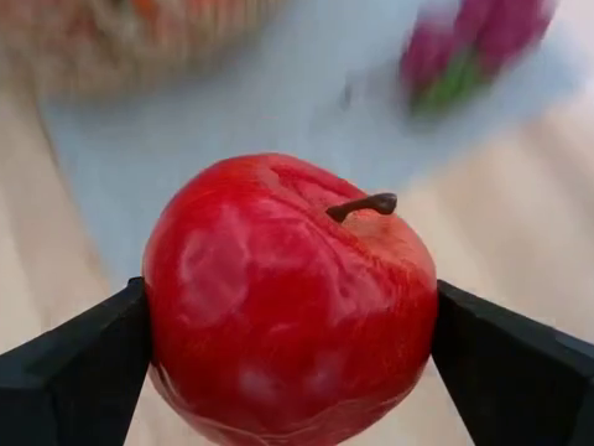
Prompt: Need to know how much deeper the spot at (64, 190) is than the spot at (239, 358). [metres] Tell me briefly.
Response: Just about 0.194 meters.

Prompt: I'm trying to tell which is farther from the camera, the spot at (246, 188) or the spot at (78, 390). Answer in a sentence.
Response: My answer is the spot at (246, 188).

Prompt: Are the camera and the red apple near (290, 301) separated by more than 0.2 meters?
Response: No.

